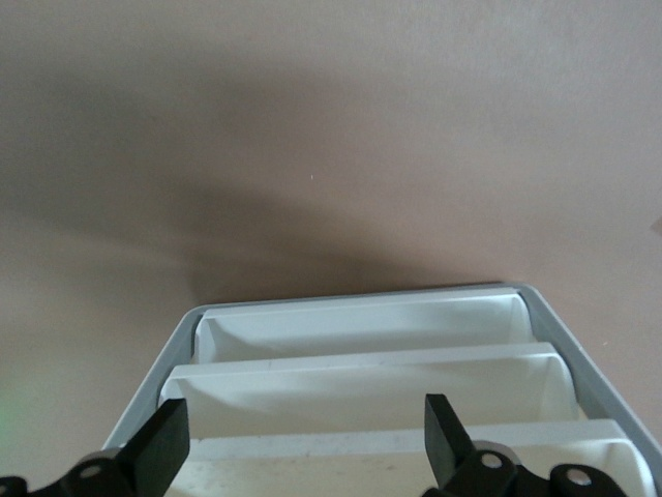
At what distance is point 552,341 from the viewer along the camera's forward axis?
25.2 centimetres

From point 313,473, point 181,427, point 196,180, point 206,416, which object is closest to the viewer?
point 181,427

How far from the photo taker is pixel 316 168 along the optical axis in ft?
0.929

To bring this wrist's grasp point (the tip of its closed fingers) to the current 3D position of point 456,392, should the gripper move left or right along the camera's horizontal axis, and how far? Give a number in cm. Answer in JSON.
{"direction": "right", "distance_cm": 8.8}

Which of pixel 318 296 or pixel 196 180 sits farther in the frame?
pixel 318 296

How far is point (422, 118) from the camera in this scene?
26.4 centimetres

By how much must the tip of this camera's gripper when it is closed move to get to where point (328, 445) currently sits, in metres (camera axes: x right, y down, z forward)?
(0.008, 0.028, 0.023)

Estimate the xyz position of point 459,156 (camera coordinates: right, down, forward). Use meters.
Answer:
(0.086, -0.066, 0.275)

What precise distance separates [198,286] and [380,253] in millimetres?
153

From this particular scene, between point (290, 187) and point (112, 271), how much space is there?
0.556 ft

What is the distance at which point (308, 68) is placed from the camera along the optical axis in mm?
253

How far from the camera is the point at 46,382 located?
394 millimetres

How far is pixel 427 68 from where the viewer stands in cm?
25.0

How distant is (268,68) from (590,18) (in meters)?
0.195

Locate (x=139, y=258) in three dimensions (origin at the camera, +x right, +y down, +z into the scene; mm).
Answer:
(-158, 4, 324)

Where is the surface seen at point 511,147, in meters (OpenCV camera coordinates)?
(0.120, -0.072, 0.271)

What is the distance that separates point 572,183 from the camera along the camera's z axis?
28.0 cm

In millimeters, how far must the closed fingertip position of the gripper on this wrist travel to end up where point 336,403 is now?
103

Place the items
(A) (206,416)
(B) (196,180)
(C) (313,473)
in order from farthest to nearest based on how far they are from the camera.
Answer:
(B) (196,180)
(A) (206,416)
(C) (313,473)

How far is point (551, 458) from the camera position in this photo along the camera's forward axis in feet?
0.599

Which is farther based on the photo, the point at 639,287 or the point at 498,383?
the point at 639,287

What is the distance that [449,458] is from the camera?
11.6 cm

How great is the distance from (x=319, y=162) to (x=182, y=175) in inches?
3.94

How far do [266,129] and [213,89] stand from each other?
42mm

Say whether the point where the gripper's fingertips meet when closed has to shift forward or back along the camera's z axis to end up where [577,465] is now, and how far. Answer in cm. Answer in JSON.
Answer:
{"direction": "back", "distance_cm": 6.6}

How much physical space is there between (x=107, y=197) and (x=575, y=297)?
0.376 meters

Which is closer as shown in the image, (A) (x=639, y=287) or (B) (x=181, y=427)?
(B) (x=181, y=427)
